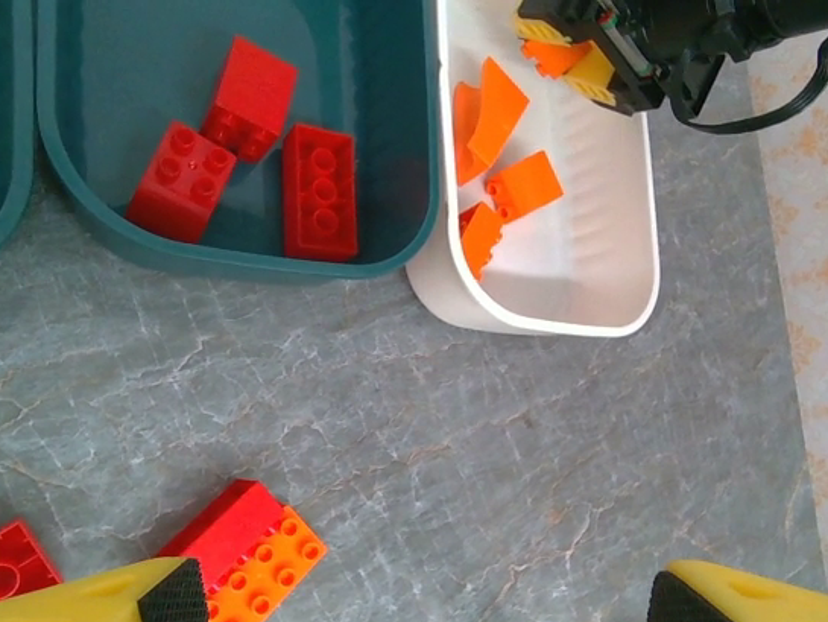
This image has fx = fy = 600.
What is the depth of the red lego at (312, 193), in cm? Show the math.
Real span ~ 3.5 cm
Endpoints: (285, 194), (354, 193)
Span in the image = sqrt((354 - 285)**2 + (194 - 193)**2) = 69 px
Distance from the camera = focal length * real span / span in the image = 600 * 3.5 / 69 = 30.4 cm
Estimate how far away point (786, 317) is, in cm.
58.7
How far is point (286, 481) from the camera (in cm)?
29.6
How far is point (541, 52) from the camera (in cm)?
37.3
